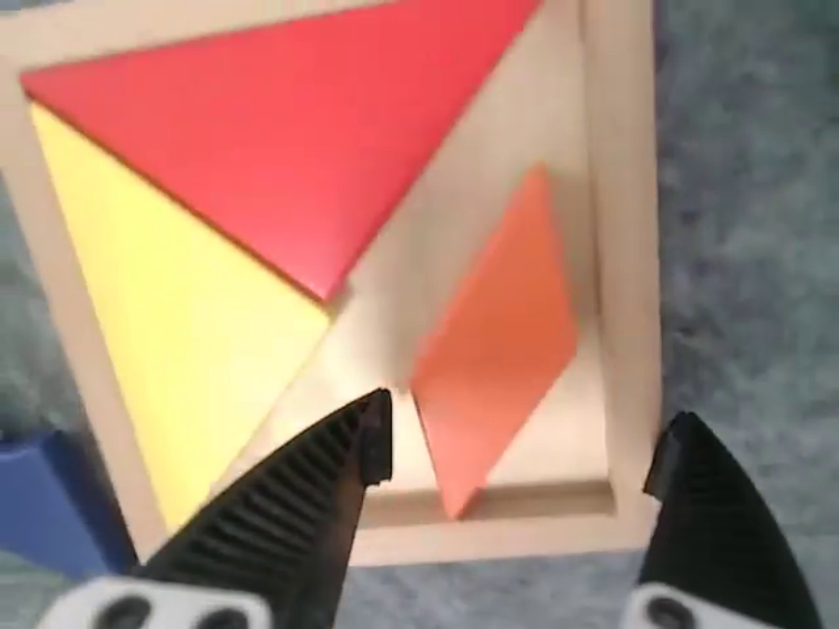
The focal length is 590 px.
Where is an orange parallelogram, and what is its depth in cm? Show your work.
Position in the image: (497, 346)
Edge pixels: (445, 311), (556, 378)
Span in the image = √((556 - 445)² + (378 - 311)²) = 130 px
True span ≈ 2.7 cm
Depth = focal length × true span / span in the image = 590 × 2.7 / 130 = 12.3 cm
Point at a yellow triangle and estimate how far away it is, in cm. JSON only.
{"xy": [171, 300], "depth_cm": 12.5}
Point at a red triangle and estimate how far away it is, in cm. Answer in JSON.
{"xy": [303, 144], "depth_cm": 11.3}
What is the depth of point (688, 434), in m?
0.109
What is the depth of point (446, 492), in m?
0.132
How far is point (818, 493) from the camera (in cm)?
12.9
